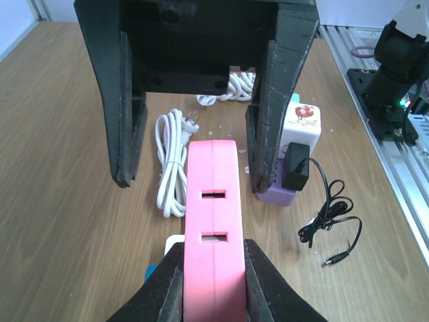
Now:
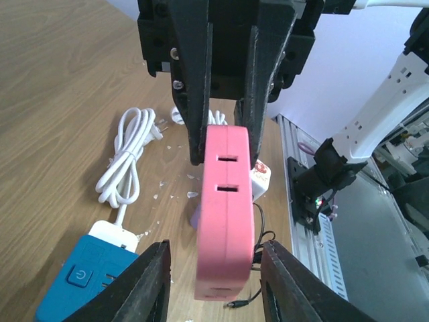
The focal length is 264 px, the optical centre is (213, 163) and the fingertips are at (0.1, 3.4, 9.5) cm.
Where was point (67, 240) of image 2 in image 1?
[154, 260]
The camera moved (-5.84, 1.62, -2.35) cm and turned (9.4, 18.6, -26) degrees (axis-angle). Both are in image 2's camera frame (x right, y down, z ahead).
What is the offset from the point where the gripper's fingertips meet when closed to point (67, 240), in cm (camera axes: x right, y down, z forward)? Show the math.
In image 1: (154, 260)
Lens distortion: small
Corrected for the turn = (154, 260) rotated by (-9.4, -18.6, 26) degrees = (-14, 266)
Disparity in x = -14 − 67 = -81 px
Pixels from centre = -14 − 213 = -227 px
Depth = (focal length × move right − pixels from centre × move ahead) ÷ disparity = (264 × (-5.84) − (-227) × (-2.35)) ÷ (-81) = (-1541.76 − 533.45) ÷ (-81) = -2075.21 ÷ (-81) = 25.6 cm
Right of the camera = (x − centre x) × depth ÷ focal length = (67 − 213) × 25.6 ÷ 264 = -14.2 cm
Down from the camera = (y − centre y) × depth ÷ focal length = (240 − 163) × 25.6 ÷ 264 = 7.5 cm
From the fingertips = (right, down, depth) − fingertips = (-14.2, 7.5, 25.6) − (0.1, 3.4, 9.5) = (-14.3, 4.1, 16.1) cm
Would closing now pinch that exact spot? no
